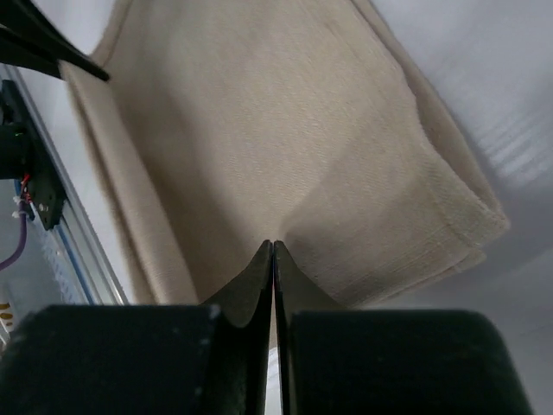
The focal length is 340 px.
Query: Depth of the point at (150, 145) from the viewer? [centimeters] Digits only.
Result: 22.5
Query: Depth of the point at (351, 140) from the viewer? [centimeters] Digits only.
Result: 13.6
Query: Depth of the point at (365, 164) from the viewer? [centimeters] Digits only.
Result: 13.3
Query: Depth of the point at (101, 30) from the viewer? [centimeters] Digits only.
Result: 25.8
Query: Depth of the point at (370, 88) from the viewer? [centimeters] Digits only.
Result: 12.9
